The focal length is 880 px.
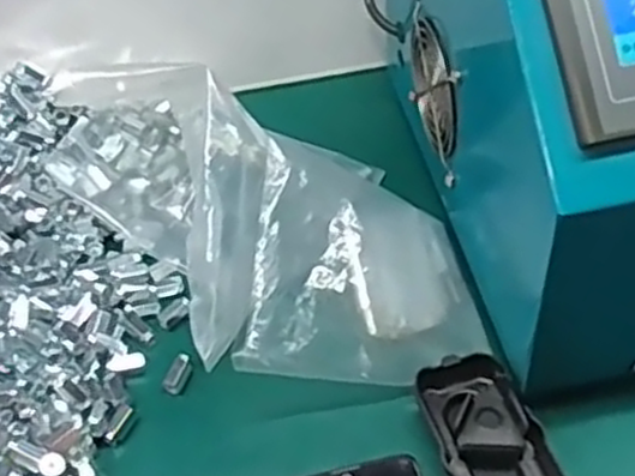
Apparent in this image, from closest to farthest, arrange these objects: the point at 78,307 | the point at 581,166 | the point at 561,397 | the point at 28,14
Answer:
the point at 581,166 < the point at 561,397 < the point at 78,307 < the point at 28,14

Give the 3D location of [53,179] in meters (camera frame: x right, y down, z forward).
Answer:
(-0.178, -0.040, 0.594)

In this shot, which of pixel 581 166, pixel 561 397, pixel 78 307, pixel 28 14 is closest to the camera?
pixel 581 166

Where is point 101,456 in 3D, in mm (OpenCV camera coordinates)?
(-119, 121, 493)

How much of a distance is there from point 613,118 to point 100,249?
34.0cm

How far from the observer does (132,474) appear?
49.4cm

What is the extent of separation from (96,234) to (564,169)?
324mm

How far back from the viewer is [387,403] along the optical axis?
20.12 inches

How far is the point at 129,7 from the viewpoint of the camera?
61.1 cm

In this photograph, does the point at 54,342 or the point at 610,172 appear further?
the point at 54,342

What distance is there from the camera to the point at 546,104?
383 millimetres

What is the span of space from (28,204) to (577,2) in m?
0.371

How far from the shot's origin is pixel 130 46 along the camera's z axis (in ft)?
2.069

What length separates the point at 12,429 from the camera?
1.590 feet

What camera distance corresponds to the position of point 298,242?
49.4cm

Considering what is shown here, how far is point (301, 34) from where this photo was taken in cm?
66.1

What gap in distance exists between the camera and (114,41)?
2.057 ft

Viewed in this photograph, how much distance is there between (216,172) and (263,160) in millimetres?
28

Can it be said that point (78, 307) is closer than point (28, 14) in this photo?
Yes

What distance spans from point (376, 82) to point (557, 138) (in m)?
0.320

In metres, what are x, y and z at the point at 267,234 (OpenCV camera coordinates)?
(-0.028, -0.002, 0.488)

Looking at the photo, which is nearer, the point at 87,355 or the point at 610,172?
the point at 610,172

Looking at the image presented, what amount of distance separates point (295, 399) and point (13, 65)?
0.321 metres
